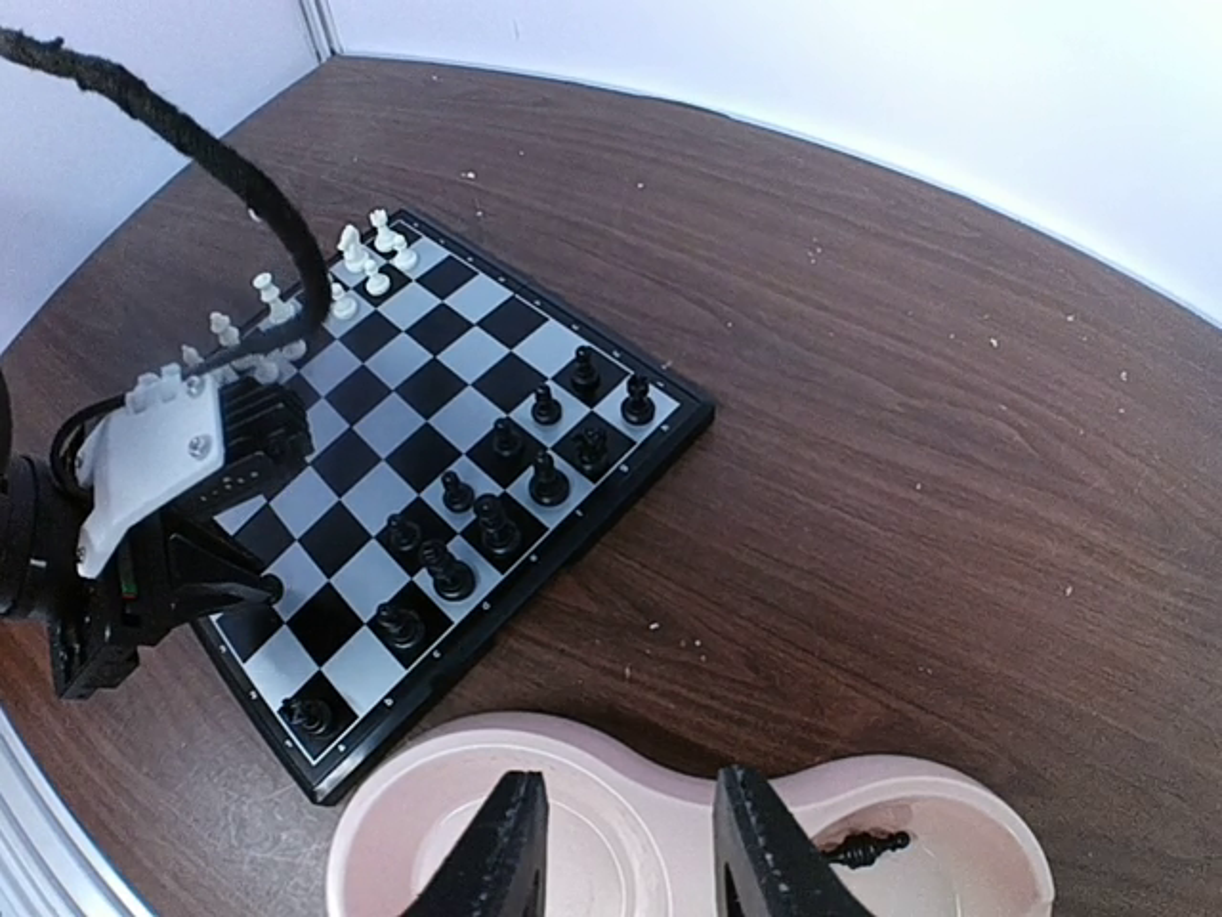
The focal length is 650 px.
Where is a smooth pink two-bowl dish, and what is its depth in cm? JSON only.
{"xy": [631, 826], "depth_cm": 21.3}
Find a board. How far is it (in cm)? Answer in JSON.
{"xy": [405, 383], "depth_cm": 35.1}
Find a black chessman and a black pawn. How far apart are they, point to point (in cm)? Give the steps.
Black chessman: at (451, 574), depth ~ 26.7 cm
Black pawn: at (638, 409), depth ~ 33.2 cm
Gap in the image plane ~ 11.0 cm
Depth gap = 33.2 - 26.7 = 6.5 cm
Distance = sqrt(gap in the image plane**2 + depth gap**2) = sqrt(11.0**2 + 6.5**2) = 12.8 cm
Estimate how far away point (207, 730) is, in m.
0.27
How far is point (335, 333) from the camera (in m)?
0.37
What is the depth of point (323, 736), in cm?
25.3
